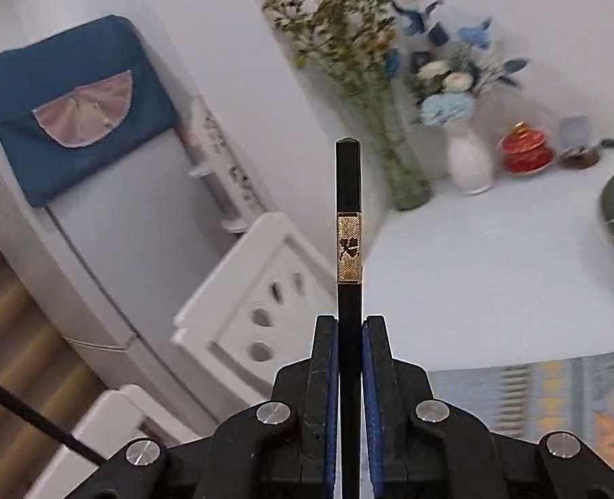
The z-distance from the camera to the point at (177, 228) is 120 cm.
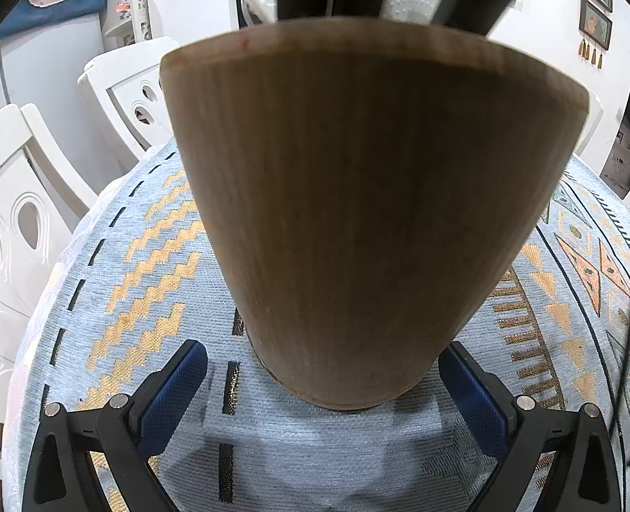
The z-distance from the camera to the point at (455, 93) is 3 cm.
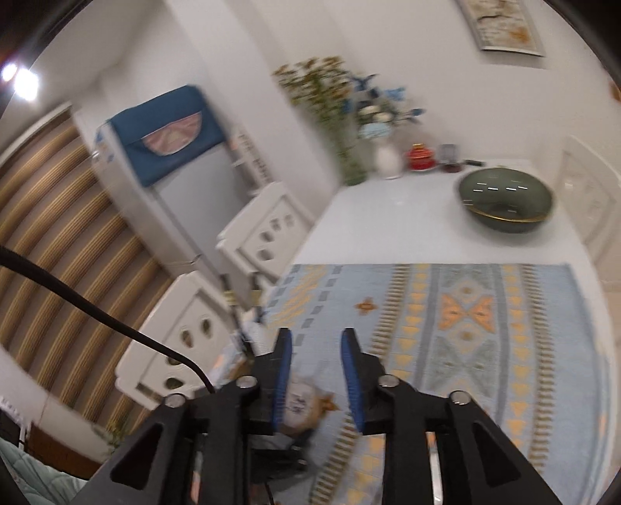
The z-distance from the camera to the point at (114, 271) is 114 cm.
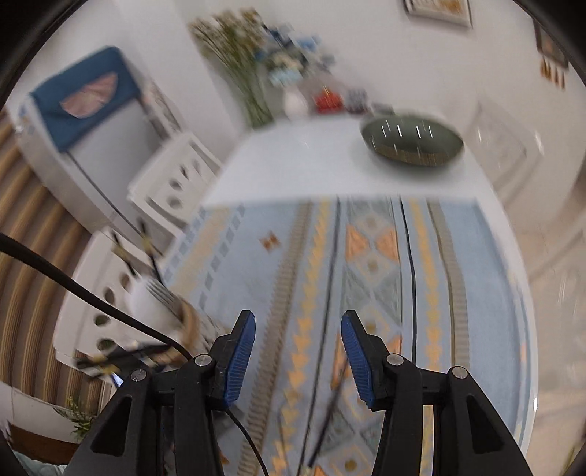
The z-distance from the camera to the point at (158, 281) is 24 cm.
